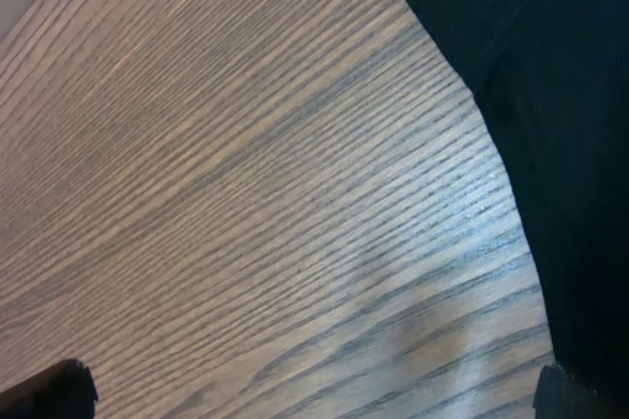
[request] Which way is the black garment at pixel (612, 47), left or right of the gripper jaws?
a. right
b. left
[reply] a. right
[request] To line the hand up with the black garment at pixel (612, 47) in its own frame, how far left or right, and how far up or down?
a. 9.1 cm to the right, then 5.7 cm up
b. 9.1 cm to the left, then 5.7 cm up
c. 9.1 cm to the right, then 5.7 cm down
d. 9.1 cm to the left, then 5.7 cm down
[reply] a. 9.1 cm to the right, then 5.7 cm up
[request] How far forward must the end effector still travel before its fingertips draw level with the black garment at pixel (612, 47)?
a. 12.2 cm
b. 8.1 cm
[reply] b. 8.1 cm
